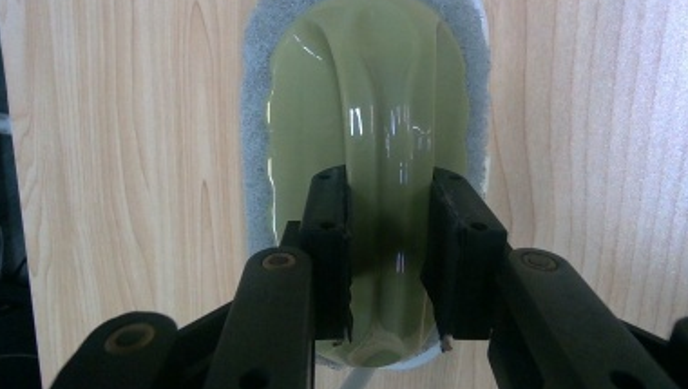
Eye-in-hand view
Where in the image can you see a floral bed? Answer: Not found
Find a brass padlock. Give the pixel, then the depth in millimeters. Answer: Not visible
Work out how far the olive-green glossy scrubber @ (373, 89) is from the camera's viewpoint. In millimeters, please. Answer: 94 millimeters
